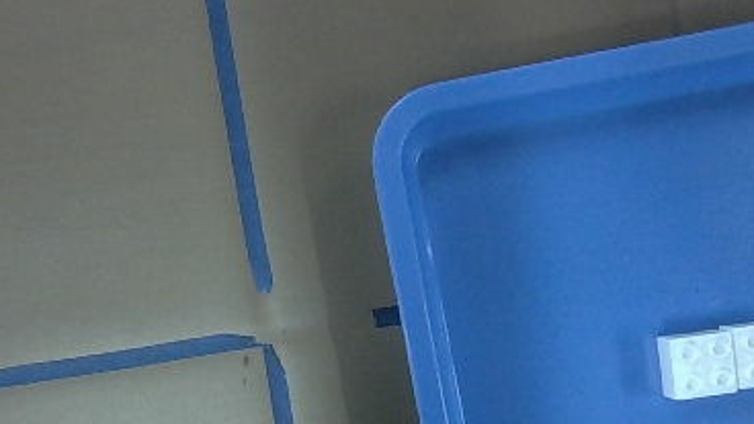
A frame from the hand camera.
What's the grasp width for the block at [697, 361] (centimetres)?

Approx. 3.7 cm.

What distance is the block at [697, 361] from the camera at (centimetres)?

Approx. 49.2 cm.

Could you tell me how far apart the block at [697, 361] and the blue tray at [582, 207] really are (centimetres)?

Approx. 10.0 cm.

